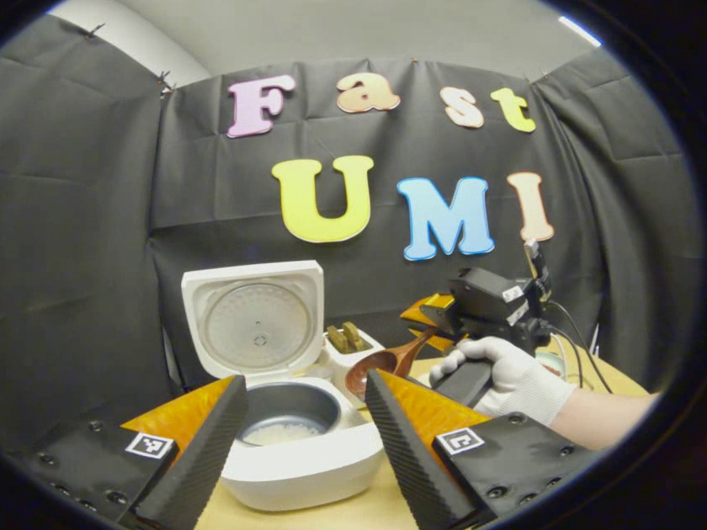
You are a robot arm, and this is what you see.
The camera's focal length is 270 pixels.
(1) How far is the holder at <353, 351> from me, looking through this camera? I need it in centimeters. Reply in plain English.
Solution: The holder at <353, 351> lies at roughly 67.9 cm from the camera.
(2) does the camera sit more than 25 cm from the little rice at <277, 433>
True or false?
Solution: True.
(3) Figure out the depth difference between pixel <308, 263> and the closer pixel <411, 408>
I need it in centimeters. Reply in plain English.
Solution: Along the viewing axis, pixel <308, 263> lies beyond pixel <411, 408> by 38.3 cm.
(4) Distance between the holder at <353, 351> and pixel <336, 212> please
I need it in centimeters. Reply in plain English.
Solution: Straight-line distance, the holder at <353, 351> to pixel <336, 212>: 53.1 cm.
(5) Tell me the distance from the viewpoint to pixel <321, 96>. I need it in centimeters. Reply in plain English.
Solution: In this image, the depth of pixel <321, 96> is roughly 89.1 cm.
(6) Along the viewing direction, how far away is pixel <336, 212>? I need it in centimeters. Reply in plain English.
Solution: Along the camera's viewing axis, pixel <336, 212> is 92.3 cm out.
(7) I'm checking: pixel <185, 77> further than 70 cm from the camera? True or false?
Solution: True.
